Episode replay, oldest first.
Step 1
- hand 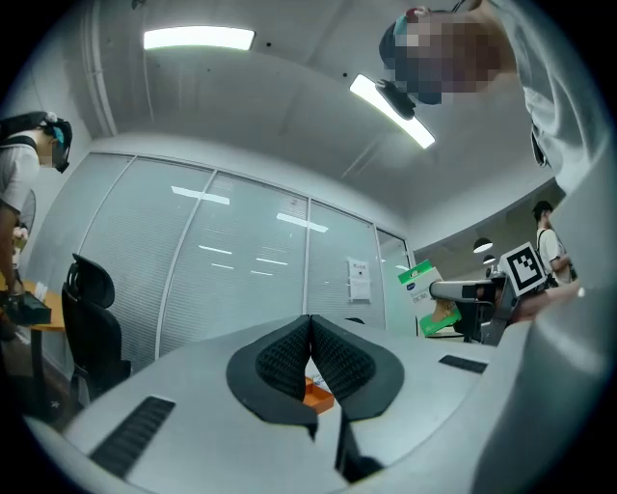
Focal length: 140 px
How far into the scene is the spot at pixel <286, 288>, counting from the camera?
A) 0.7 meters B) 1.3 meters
B
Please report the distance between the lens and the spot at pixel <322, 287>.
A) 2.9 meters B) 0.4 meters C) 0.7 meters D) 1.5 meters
D
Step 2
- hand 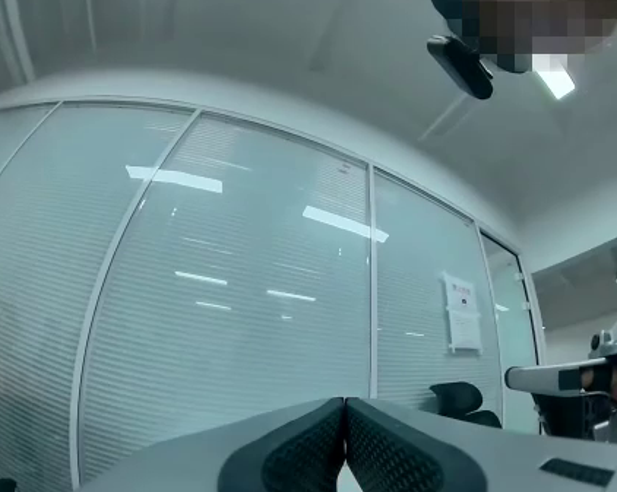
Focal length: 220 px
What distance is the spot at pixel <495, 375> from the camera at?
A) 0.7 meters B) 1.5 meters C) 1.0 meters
C
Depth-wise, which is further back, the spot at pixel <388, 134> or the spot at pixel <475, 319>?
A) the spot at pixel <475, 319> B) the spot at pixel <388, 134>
B
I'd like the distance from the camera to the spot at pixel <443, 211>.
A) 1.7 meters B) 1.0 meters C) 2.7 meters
A
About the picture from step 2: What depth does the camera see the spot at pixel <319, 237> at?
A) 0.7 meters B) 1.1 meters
B
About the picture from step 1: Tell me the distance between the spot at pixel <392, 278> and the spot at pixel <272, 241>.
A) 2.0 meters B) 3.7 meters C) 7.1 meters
A
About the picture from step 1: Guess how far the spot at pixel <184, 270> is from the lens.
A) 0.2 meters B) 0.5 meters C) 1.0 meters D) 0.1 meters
C
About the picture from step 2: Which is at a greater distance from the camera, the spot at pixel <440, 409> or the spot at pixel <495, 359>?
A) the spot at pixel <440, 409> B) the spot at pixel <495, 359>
B
